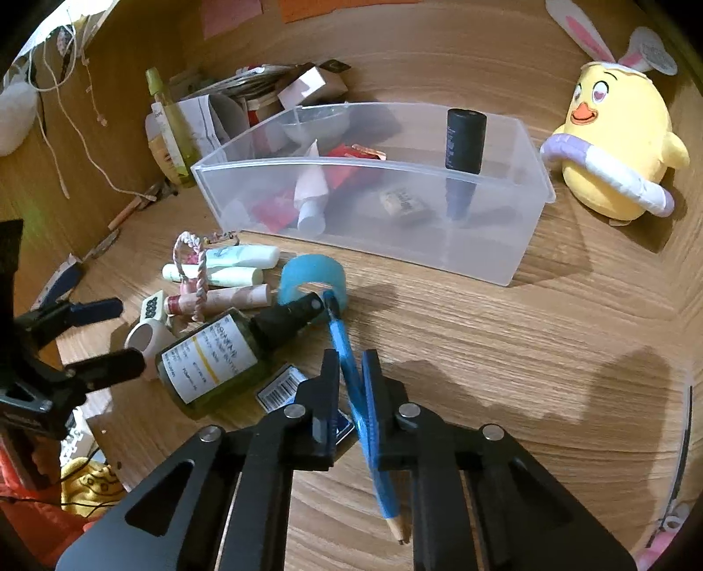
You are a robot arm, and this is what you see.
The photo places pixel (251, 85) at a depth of 25.9cm.
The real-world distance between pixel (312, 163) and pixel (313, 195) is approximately 2.6cm.
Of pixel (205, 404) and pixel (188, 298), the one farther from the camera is pixel (188, 298).
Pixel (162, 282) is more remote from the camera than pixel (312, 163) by 7.1cm.
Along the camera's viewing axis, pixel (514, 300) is 15.0cm out.
